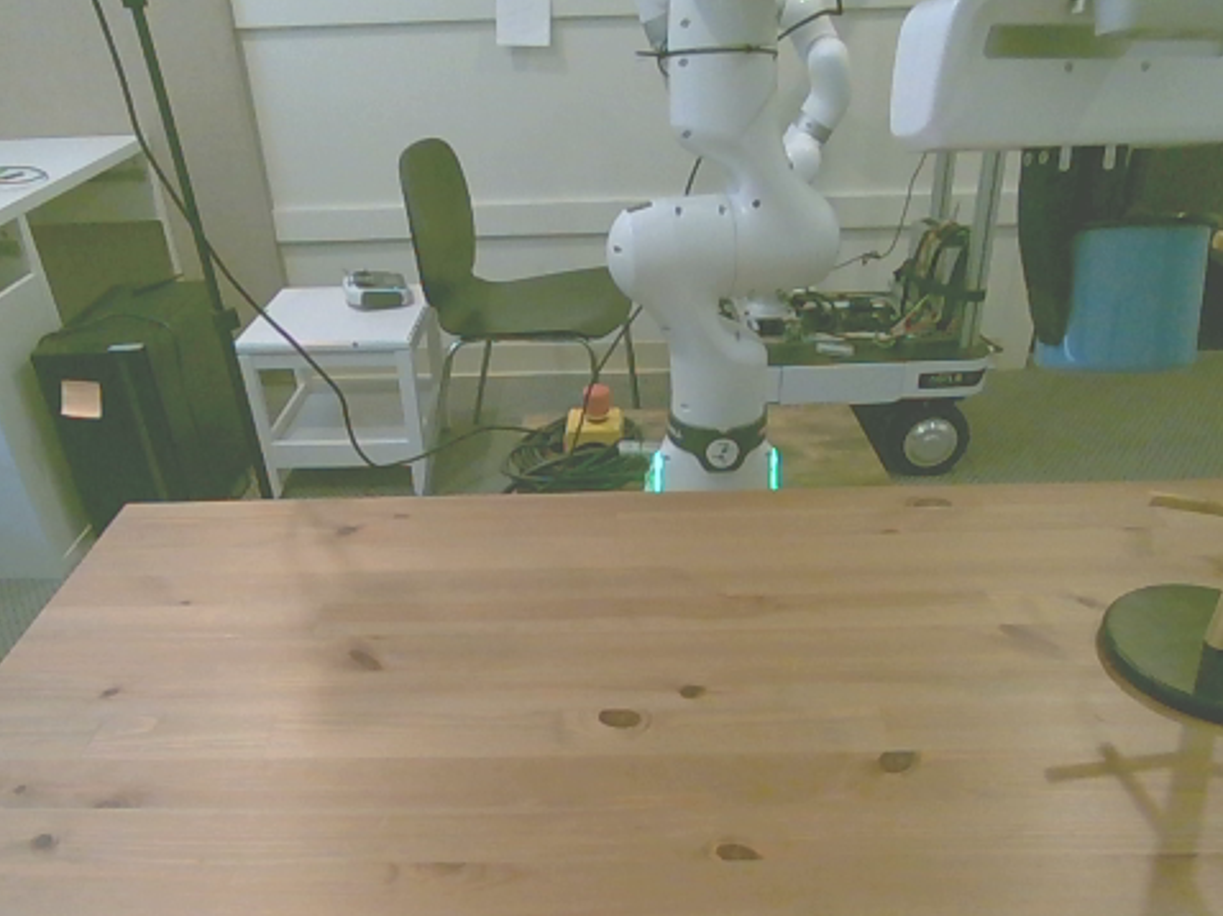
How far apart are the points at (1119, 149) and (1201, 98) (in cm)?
4.6
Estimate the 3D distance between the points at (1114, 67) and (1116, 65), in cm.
0.2
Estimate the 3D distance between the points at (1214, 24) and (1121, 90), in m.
0.060
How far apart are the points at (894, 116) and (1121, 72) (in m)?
0.112
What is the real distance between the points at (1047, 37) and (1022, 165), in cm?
6.1
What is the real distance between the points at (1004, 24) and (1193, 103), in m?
0.118
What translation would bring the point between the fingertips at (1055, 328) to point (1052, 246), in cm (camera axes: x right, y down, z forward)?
-1.5, -3.6, -2.7
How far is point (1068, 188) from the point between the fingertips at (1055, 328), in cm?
7.4
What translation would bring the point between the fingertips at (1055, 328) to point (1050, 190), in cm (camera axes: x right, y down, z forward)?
-2.1, -6.2, -3.7
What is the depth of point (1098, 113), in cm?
49.9
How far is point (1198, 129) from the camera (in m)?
0.516
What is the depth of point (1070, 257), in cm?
52.7
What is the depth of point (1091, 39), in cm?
48.9
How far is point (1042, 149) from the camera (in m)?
0.508
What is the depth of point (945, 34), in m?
0.465
